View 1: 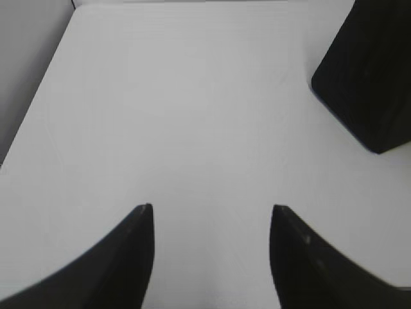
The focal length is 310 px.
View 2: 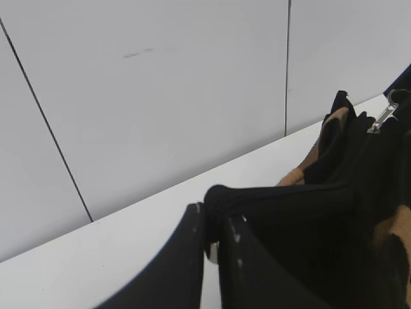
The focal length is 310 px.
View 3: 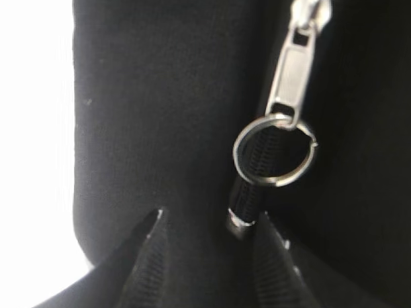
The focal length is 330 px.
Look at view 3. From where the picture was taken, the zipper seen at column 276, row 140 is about 10.2 cm away.
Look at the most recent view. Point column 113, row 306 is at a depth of 6.4 cm.
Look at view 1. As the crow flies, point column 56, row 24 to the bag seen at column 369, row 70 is 54.8 cm.
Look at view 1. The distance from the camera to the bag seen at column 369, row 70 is 39.9 cm.
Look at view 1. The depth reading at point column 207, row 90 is 51.3 cm.
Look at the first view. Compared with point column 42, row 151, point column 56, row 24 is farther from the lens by 16.2 cm.
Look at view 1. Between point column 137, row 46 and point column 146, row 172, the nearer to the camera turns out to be point column 146, row 172.
